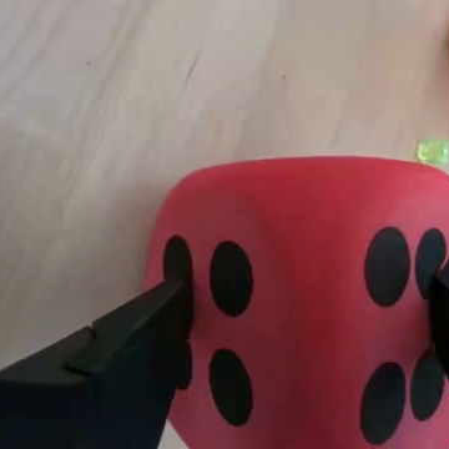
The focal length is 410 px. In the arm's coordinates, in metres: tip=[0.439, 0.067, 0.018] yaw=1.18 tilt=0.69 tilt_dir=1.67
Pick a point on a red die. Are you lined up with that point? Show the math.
Red die: at (313, 238)
Where the gripper would land, going straight down: (313, 291)
Error right in the image ≈ -0.017 m
Error up in the image ≈ 0.017 m
Image right, in the arm's axes = (cos(yaw), sin(yaw)) = (cos(1.18), sin(1.18)) = (0.381, 0.925)
Image up, in the arm's axes = (-sin(yaw), cos(yaw)) = (-0.925, 0.381)
Move = error right · image right + error up · image up = -0.017 · (0.381, 0.925) + 0.017 · (-0.925, 0.381) = (-0.022, -0.009) m
Goal = tip + move = (0.439, 0.067) + (-0.022, -0.009) = (0.417, 0.058) m
Length of the move = √((-0.022)² + (-0.009)²) = 0.024 m
Lined up (within 0.02 m)? 0.024 ≥ 0.02, so no
